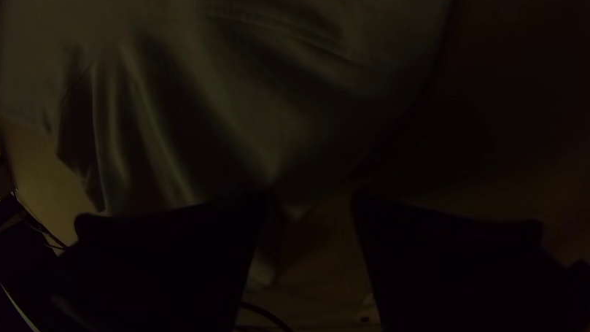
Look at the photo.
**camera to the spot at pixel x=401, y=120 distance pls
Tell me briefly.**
The estimated depth of the spot at pixel x=401, y=120 from the camera is 93 millimetres.

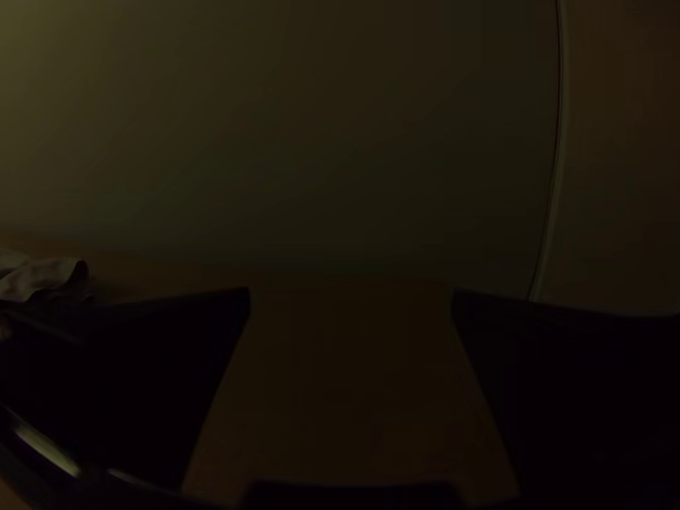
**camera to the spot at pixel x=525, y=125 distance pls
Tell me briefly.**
The estimated depth of the spot at pixel x=525, y=125 from the camera is 559 millimetres.

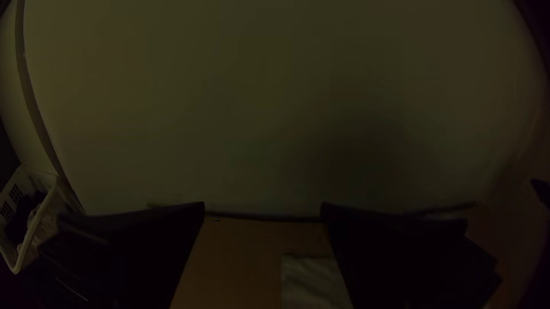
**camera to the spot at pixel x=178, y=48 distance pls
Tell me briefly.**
The estimated depth of the spot at pixel x=178, y=48 from the camera is 212 millimetres.

